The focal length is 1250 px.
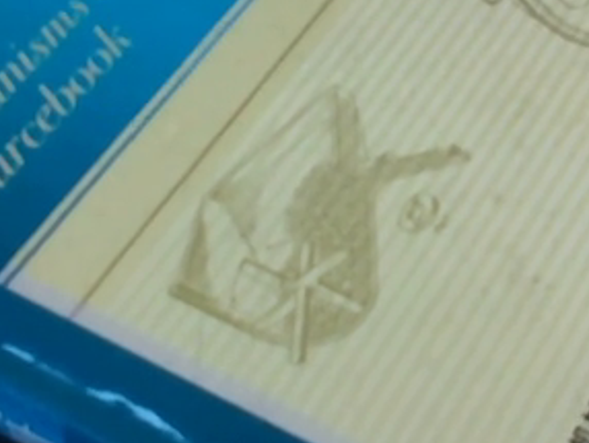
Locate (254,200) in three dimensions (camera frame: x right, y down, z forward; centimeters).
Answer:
(-0.7, -0.3, 21.5)

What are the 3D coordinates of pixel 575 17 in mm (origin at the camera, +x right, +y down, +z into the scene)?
(52, -38, 233)

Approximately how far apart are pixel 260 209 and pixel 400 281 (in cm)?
2.8

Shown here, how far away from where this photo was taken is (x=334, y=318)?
0.200 metres

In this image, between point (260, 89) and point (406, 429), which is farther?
point (260, 89)

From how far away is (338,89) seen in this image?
0.747 ft

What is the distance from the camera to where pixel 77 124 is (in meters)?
0.227

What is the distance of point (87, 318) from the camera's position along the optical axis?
204 millimetres

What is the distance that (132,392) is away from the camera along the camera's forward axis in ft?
0.642

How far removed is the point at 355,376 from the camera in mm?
193

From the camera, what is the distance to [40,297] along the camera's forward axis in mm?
207

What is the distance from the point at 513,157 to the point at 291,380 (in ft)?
0.186

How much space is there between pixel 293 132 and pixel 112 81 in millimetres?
35

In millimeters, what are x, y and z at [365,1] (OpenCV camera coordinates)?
(14, -41, 240)

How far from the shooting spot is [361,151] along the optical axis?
0.219 metres

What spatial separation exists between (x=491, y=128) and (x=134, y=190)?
6.2 cm

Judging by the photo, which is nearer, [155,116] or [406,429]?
[406,429]

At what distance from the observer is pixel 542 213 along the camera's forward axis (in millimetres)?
208

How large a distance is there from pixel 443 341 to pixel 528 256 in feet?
0.070

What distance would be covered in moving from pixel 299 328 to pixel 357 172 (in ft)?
0.106
